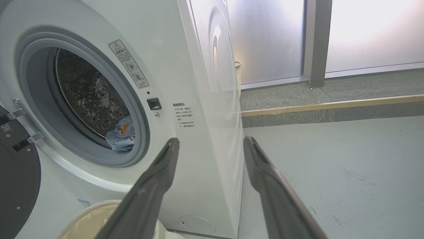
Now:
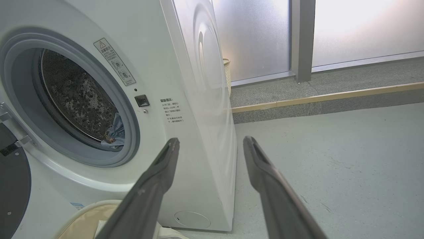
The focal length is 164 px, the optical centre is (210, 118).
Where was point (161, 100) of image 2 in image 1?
[173, 104]
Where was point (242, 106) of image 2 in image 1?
[251, 110]
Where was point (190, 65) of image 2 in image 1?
[205, 70]
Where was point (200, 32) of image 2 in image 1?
[214, 36]
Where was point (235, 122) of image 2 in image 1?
[244, 126]
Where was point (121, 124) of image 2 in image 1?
[131, 125]
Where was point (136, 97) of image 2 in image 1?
[148, 100]
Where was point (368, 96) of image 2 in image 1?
[383, 105]
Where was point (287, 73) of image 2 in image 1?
[299, 78]
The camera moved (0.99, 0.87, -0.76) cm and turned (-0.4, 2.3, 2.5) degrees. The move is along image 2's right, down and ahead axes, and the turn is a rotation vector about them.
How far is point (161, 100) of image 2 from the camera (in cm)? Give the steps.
In image 1: (173, 104)
Lens distortion: small
Corrected for the turn = (173, 104) rotated by (0.4, -2.3, -2.5) degrees = (165, 104)
Parallax in x = 165 - 161 = 4 px, too small to triangulate
Depth: about 27.9 cm
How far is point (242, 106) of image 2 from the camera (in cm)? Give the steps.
In image 1: (251, 110)
Lens distortion: small
Corrected for the turn = (251, 110) rotated by (0.4, -2.3, -2.5) degrees = (244, 107)
Parallax in x = 244 - 242 = 2 px, too small to triangulate
Depth: about 98.6 cm
